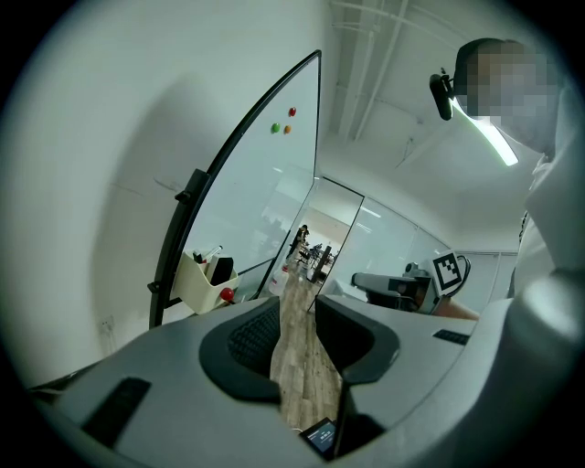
The additional distance from the camera to the spot at pixel (351, 147), beyond the spot at pixel (176, 199), is 2.17 metres.
Of the spot at pixel (380, 236) and the spot at pixel (297, 265), the one nearer the lens is the spot at pixel (380, 236).
The spot at pixel (409, 197) lies at roughly 2.15 metres from the camera.
Relative to the camera, the spot at pixel (354, 219) sits at a depth of 2.31 metres.
